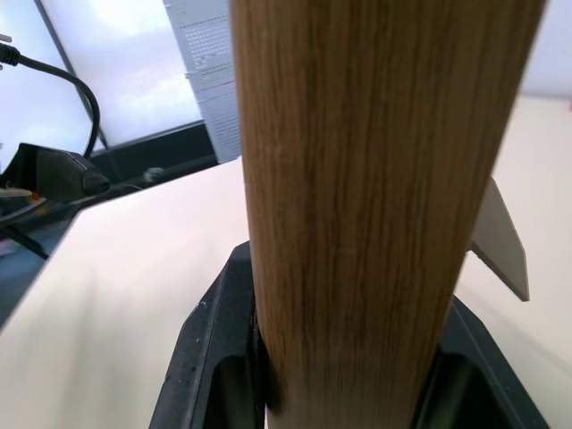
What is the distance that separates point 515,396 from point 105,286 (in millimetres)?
392

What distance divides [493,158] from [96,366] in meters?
0.307

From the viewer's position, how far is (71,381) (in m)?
0.263

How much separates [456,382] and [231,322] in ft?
0.128

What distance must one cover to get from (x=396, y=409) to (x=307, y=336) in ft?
0.079

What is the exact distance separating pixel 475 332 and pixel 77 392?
0.285 metres

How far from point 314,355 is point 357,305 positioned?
0.012 meters

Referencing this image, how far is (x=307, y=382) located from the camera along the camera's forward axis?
0.198 feet

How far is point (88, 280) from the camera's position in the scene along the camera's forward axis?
15.57 inches

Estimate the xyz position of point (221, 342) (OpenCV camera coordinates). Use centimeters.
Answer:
(-1.0, 2.1, 5.7)

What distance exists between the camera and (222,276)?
72 mm

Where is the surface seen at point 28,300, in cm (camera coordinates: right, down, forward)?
(-28.5, 9.7, 39.1)

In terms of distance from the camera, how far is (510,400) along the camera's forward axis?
0.173 feet

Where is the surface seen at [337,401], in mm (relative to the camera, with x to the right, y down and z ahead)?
(10, 33, 62)

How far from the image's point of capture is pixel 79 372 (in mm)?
270

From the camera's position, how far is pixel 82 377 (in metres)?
0.264

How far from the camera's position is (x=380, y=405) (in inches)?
2.45

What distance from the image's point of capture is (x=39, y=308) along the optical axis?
14.50 inches
